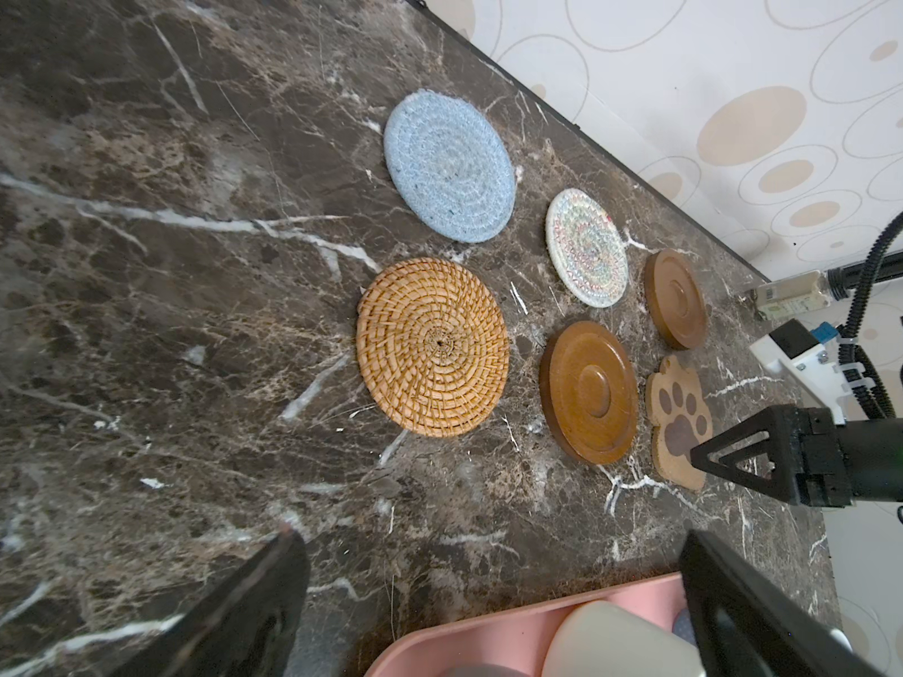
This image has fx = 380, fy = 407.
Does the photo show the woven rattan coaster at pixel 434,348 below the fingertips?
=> no
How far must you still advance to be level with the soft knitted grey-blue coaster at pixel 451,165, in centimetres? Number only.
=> 23.2
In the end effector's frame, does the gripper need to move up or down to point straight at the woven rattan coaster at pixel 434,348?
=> down
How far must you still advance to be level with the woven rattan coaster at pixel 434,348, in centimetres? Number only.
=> 14.6
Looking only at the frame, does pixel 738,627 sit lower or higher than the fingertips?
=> lower
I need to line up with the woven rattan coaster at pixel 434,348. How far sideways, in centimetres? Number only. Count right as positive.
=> -3.6
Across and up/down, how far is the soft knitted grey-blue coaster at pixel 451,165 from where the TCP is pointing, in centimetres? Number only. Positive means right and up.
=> (-2.8, +7.0)
